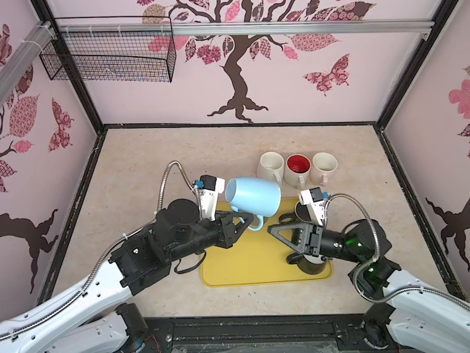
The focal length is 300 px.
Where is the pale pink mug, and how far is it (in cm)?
(324, 164), 101.5 cm
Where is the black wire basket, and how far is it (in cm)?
(87, 46), 96.1 cm
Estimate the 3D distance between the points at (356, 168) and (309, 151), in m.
0.18
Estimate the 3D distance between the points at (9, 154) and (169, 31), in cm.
56.4
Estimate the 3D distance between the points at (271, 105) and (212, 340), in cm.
85.4
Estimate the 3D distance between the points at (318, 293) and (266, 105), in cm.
71.7
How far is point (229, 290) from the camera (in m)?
0.83
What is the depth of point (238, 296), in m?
0.82
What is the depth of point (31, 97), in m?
0.86
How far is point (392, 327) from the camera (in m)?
0.62
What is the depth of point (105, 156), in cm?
114.5
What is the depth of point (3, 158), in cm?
74.0
